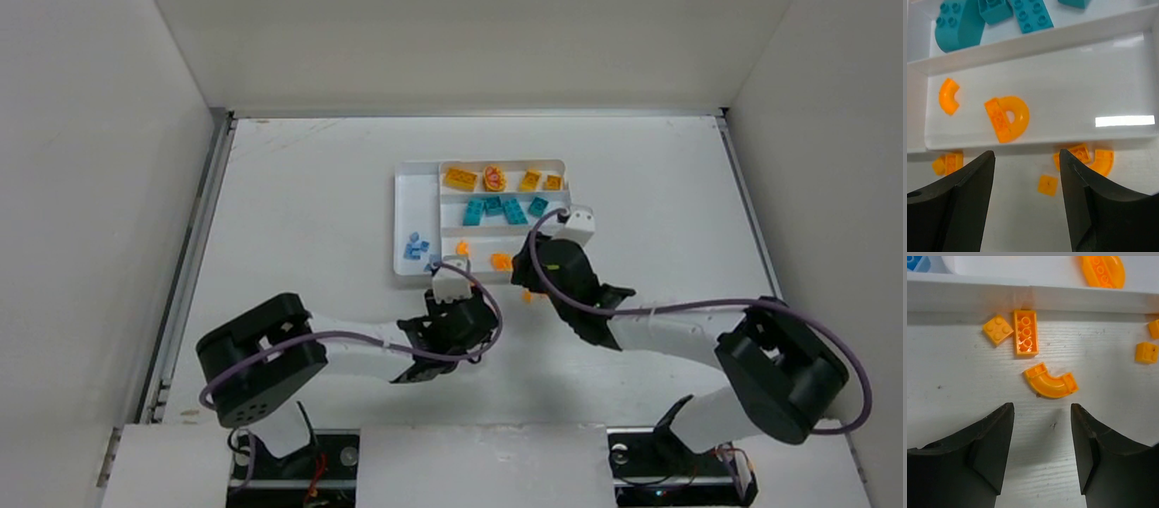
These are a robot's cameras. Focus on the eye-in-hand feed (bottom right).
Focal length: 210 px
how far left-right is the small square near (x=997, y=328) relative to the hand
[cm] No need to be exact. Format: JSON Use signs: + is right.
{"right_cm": -3}

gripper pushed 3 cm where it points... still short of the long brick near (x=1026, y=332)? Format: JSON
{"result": true}

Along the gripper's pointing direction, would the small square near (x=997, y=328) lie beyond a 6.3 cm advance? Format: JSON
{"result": false}

